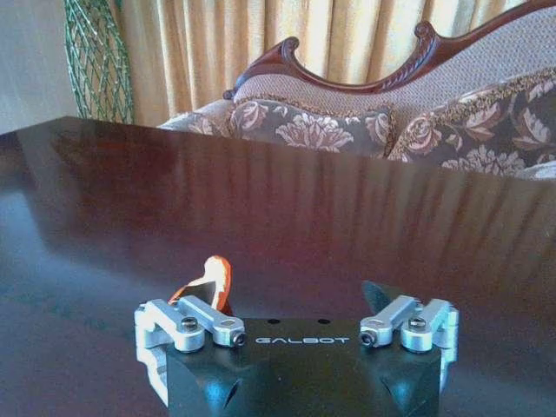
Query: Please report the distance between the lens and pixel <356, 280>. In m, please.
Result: Close to 0.270m.
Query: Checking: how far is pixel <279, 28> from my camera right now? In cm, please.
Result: That's 205.7cm.
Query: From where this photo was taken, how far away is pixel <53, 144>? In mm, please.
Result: Depth: 530mm.
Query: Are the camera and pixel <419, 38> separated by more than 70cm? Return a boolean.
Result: true
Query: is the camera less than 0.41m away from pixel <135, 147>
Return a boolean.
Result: false
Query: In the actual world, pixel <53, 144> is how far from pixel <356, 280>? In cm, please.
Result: Around 51.3cm.
